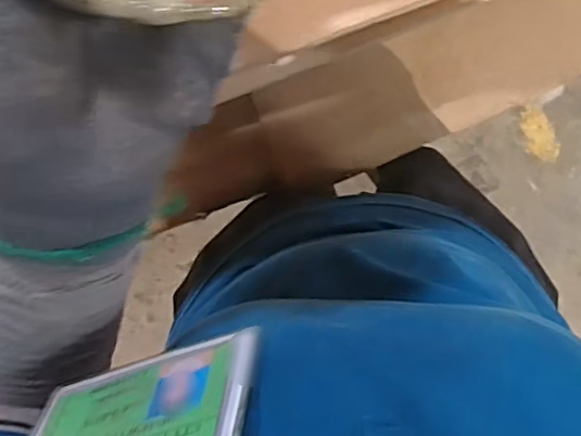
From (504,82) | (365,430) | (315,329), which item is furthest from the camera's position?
(504,82)

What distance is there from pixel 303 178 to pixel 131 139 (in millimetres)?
452

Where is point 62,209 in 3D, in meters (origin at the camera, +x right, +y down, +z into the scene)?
(-0.070, -0.003, 0.204)

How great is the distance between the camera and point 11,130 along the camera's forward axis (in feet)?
0.584

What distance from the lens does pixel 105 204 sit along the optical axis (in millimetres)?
206

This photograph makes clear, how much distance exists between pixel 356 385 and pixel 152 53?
0.477 ft

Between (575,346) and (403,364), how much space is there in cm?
7.9

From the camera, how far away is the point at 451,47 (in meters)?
0.592

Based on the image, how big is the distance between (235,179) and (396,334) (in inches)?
15.70

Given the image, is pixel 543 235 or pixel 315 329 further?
pixel 543 235

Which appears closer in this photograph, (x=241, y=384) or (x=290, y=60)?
(x=241, y=384)

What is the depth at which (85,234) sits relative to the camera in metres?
0.215

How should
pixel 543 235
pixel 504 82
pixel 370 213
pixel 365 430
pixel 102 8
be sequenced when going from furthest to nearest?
1. pixel 543 235
2. pixel 504 82
3. pixel 370 213
4. pixel 365 430
5. pixel 102 8

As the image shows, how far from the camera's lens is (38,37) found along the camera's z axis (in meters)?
0.178

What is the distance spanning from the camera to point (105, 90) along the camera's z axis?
0.640 feet

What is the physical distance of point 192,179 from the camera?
626 millimetres

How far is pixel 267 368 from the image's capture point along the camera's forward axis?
0.248 m

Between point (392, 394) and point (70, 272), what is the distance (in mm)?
131

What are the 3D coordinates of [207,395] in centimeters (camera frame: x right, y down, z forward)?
(-3.0, 6.7, 23.9)

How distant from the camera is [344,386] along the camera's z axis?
24.5 centimetres

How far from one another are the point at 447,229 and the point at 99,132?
0.298 meters

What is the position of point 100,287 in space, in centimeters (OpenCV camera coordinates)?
(-7.5, 2.8, 26.1)

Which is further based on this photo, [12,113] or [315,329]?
[315,329]
